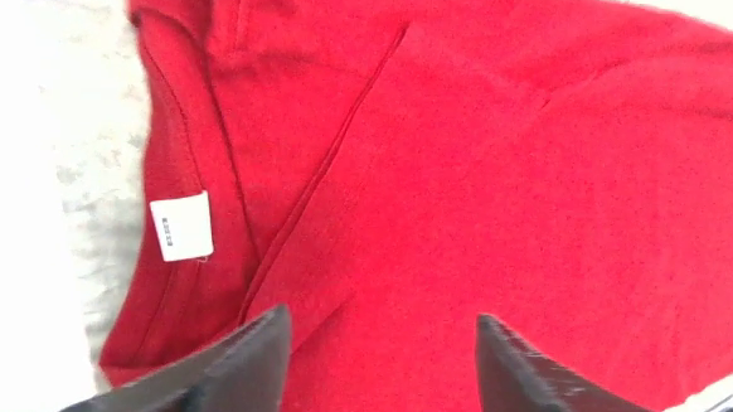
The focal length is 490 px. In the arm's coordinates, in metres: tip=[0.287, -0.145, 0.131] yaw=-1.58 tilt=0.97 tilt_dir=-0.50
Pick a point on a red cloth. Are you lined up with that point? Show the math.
Red cloth: pixel (426, 141)
Spot straight below the gripper: (264, 287)
Offset right in the image ≈ 0.094 m
Offset up in the image ≈ 0.079 m
Image right, in the arm's axes = (cos(yaw), sin(yaw)) = (cos(-1.58), sin(-1.58)) = (-0.009, -1.000)
Image up, in the arm's axes = (-sin(yaw), cos(yaw)) = (1.000, -0.009)
Move = offset right × image right + offset up × image up = 0.094 × (-0.009, -1.000) + 0.079 × (1.000, -0.009) = (0.078, -0.095) m
Target = tip + move = (0.287, -0.145) + (0.078, -0.095) = (0.365, -0.240) m
Distance to move = √(0.078² + (-0.095)²) = 0.123 m
Lined up (within 0.02 m)? 0.123 ≥ 0.02, so no
